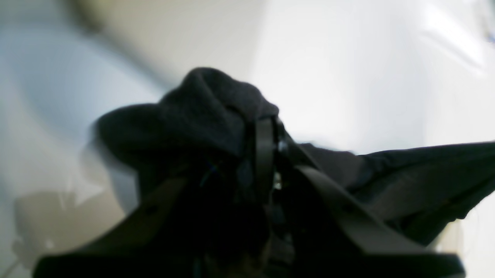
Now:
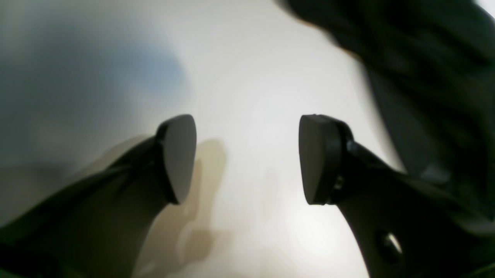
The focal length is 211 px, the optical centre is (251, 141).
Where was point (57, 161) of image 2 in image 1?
out of view
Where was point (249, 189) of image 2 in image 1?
out of view
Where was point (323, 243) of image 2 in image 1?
out of view
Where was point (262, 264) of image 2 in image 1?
out of view
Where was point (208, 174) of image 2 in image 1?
out of view
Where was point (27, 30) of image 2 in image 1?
out of view
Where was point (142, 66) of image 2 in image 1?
out of view
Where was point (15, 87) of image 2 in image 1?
out of view
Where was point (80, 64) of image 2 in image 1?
out of view
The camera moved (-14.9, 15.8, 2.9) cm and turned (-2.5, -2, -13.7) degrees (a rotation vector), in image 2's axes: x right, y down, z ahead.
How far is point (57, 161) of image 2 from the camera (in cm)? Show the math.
In image 1: out of view, so can't triangulate
Depth by eye: about 14.2 cm
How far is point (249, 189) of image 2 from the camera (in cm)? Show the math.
In image 1: out of view, so can't triangulate
Depth by eye: about 17.7 cm
